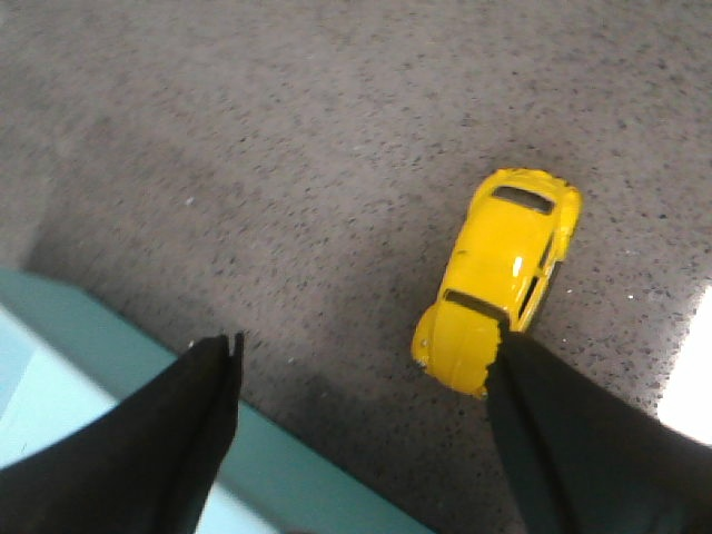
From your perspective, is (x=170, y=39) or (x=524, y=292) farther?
(x=170, y=39)

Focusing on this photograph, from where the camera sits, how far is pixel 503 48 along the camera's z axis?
11.42 inches

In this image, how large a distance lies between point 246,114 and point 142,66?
4.07 inches

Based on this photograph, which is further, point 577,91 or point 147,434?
point 577,91

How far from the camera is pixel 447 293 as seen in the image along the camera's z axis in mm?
235

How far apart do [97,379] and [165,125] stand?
0.206 meters

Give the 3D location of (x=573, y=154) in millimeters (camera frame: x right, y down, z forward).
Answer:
(105, -43, 265)

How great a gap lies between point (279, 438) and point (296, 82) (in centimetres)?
20.6

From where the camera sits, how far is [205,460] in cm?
9.6

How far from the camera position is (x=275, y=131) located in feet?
1.099

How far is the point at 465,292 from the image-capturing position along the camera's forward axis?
9.07 inches

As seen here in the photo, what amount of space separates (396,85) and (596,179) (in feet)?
0.394

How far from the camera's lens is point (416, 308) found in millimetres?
278

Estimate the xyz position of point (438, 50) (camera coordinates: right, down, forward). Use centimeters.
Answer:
(4.6, -10.7, 30.5)

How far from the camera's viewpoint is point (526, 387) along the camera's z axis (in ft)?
0.308

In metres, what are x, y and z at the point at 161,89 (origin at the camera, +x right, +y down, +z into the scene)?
(-0.135, -0.105, 0.379)

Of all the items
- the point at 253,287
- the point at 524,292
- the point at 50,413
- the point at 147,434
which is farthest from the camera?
the point at 50,413

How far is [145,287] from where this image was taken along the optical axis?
1.138ft

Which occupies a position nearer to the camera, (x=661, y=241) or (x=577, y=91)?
(x=661, y=241)

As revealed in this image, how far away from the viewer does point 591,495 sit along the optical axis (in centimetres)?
7.5

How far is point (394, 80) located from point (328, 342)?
0.151m

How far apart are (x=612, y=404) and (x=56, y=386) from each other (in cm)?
35.8

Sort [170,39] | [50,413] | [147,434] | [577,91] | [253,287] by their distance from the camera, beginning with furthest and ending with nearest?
[170,39] → [50,413] → [253,287] → [577,91] → [147,434]
